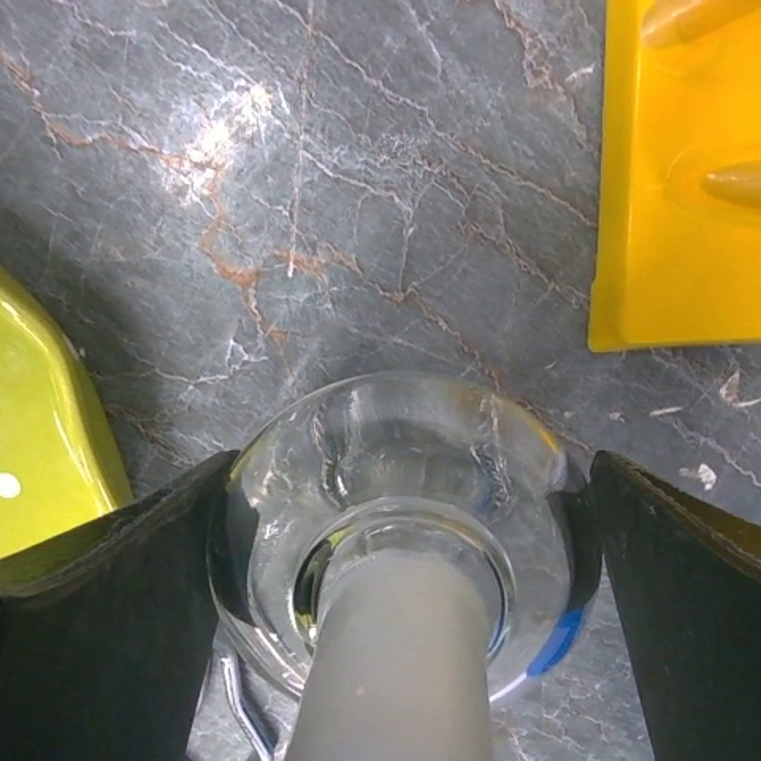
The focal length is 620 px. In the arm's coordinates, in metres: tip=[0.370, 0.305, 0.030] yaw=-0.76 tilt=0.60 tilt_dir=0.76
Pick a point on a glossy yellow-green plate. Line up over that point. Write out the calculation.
Glossy yellow-green plate: pixel (21, 463)
Where the gripper would land: (417, 468)
Error right in the picture ≈ -0.099 m
Error up in the picture ≈ 0.000 m
Picture right, in the arm's axes = (cos(yaw), sin(yaw)) = (cos(-0.76), sin(-0.76)) = (0.725, -0.689)
Picture up, in the arm's axes = (-sin(yaw), cos(yaw)) = (0.689, 0.725)
Move = error right × picture right + error up × picture up = -0.099 × (0.725, -0.689) + 0.000 × (0.689, 0.725) = (-0.072, 0.068) m
New position = tip + move = (0.370, 0.305) + (-0.072, 0.068) = (0.298, 0.373) m
Distance to move = √((-0.072)² + 0.068²) = 0.099 m
Already lined up (within 0.02 m)? 0.099 ≥ 0.02, so no
